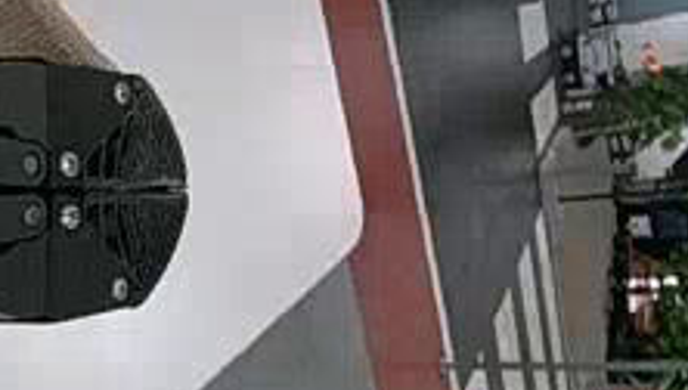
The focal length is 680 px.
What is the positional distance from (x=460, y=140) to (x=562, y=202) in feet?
10.986

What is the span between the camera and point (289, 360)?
6.865ft

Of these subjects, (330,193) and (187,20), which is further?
(330,193)

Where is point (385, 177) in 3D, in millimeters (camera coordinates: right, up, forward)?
(191, 76, 2969)

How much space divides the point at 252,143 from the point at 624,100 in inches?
352.45

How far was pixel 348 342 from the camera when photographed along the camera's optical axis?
247.1 cm

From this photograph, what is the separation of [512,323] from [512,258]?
51.8 centimetres

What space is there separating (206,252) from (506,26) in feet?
18.779

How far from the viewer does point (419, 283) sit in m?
3.229

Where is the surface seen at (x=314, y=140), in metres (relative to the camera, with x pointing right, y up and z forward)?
(-0.024, 0.047, 0.583)

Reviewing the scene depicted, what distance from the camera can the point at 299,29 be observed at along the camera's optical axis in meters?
0.579

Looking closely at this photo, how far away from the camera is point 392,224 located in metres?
2.984

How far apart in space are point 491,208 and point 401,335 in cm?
188.7

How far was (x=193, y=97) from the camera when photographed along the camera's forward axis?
0.454 m

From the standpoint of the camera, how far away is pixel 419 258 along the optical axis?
325.6 centimetres

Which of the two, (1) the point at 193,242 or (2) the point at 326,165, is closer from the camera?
(1) the point at 193,242

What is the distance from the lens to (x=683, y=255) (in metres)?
12.557

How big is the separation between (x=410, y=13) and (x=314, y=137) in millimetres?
3078

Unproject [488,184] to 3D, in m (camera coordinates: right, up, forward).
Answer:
(1.010, 0.076, 4.624)

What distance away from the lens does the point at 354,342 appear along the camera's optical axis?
250.7 cm
